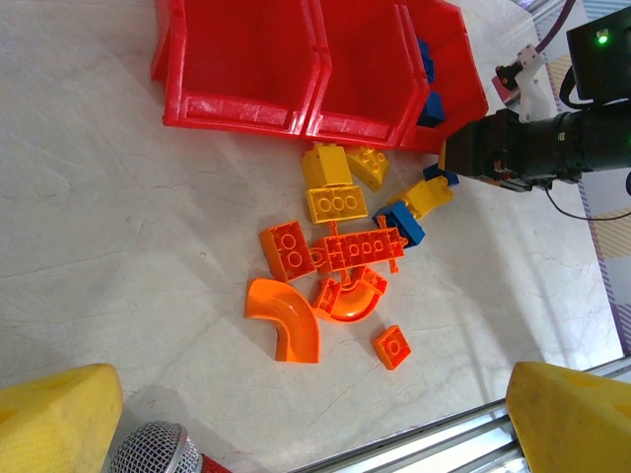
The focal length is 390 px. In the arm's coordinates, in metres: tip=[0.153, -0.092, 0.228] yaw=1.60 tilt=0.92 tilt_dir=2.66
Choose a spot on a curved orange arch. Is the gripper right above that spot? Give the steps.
Curved orange arch: at (272, 301)
Spot straight below the gripper: (140, 371)
Gap right in the image ~ 0.094 m
Gap up in the image ~ 0.054 m
Image right, in the arm's axes = (cos(yaw), sin(yaw)) = (cos(1.60), sin(1.60)) = (-0.029, 1.000)
Image up, in the arm's axes = (-sin(yaw), cos(yaw)) = (-1.000, -0.029)
Move = gap right * image right + gap up * image up = 0.094 * (-0.029, 1.000) + 0.054 * (-1.000, -0.029) = (-0.057, 0.092) m
Goal = tip + move = (0.153, -0.092) + (-0.057, 0.092) = (0.096, 0.000) m
Distance to move = sqrt((-0.057)**2 + 0.092**2) = 0.108 m
Lined up (within 0.02 m)? 0.108 >= 0.02, so no
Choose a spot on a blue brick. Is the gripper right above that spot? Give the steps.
Blue brick: at (399, 217)
Spot straight below the gripper: (140, 371)
Gap right in the image ~ 0.224 m
Gap up in the image ~ 0.148 m
Image right, in the arm's axes = (cos(yaw), sin(yaw)) = (cos(1.60), sin(1.60)) = (-0.029, 1.000)
Image up, in the arm's axes = (-sin(yaw), cos(yaw)) = (-1.000, -0.029)
Move = gap right * image right + gap up * image up = 0.224 * (-0.029, 1.000) + 0.148 * (-1.000, -0.029) = (-0.154, 0.220) m
Goal = tip + move = (0.153, -0.092) + (-0.154, 0.220) = (-0.001, 0.128) m
Distance to move = sqrt((-0.154)**2 + 0.220**2) = 0.269 m
Lined up (within 0.02 m)? 0.269 >= 0.02, so no
